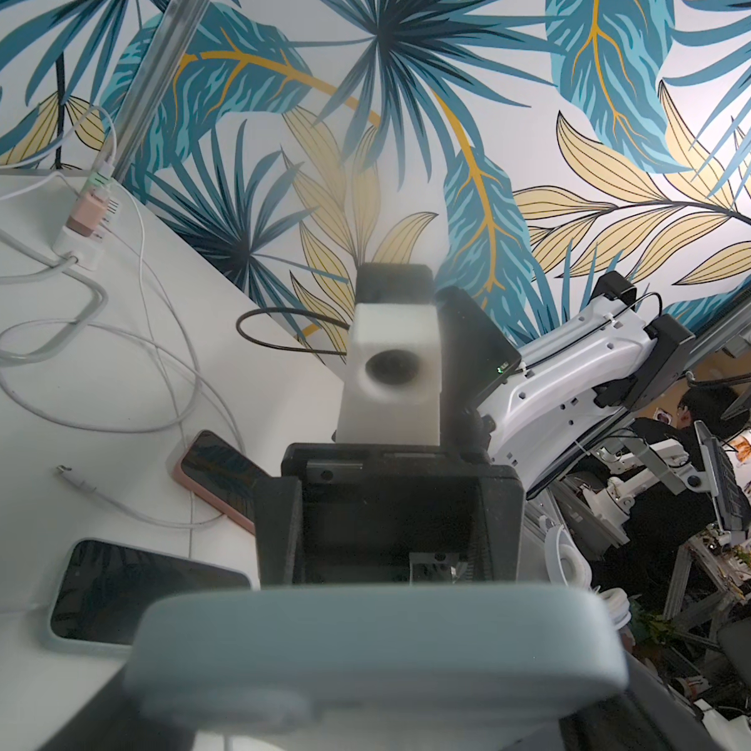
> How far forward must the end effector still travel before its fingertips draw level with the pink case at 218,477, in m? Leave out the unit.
0.284
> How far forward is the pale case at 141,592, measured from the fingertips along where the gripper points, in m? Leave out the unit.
0.152
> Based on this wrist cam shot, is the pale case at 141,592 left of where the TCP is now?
Yes.
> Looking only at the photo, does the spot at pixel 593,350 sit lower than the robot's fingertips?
No.
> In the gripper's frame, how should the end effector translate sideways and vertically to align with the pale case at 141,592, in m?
left by 0.178 and down by 0.194
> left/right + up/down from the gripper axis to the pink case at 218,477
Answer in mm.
left by 165 and down by 202
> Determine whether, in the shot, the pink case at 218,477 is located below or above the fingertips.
Above.
